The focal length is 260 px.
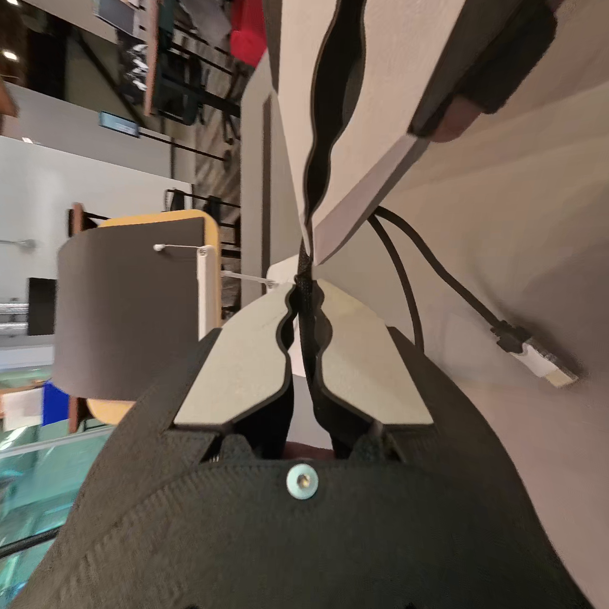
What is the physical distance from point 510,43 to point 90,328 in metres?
0.571

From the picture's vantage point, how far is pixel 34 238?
3403mm

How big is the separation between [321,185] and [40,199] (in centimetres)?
507.9

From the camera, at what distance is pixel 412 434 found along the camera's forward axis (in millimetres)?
61

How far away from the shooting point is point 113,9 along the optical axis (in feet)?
7.333

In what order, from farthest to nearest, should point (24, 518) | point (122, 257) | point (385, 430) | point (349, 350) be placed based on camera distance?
point (24, 518), point (122, 257), point (349, 350), point (385, 430)

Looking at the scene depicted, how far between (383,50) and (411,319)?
0.848 ft

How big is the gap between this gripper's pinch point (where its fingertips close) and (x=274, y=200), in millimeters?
486

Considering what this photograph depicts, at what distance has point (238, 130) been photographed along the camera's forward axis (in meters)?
2.746

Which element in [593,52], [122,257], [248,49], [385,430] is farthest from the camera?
[248,49]

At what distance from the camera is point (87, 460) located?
410.7 centimetres

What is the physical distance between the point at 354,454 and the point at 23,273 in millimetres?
4954

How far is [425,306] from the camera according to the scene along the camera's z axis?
0.909ft

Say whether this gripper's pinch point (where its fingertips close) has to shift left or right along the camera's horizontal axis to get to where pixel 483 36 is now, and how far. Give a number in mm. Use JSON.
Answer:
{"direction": "right", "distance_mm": 37}

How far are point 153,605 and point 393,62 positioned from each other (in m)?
0.118

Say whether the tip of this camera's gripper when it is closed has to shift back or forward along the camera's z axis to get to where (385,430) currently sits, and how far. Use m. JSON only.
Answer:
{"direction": "back", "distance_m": 0.081}

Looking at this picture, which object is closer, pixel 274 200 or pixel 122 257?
pixel 122 257

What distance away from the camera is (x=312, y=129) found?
0.293 ft

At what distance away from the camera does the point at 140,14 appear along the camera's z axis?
2.333m

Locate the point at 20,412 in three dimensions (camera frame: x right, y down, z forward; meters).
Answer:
(-1.370, 0.521, 1.233)

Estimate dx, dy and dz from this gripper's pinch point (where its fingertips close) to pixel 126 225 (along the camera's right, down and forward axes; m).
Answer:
(-0.298, -0.123, 0.286)

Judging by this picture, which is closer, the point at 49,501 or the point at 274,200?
the point at 274,200

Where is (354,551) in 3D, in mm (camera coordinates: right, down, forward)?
(8, 39, 41)

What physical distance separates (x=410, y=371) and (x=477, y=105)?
0.084 meters

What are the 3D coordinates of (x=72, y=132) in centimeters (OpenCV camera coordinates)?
(-454.5, -336.6, 499.8)

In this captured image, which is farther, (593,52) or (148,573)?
(593,52)

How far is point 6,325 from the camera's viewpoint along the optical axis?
3102 mm
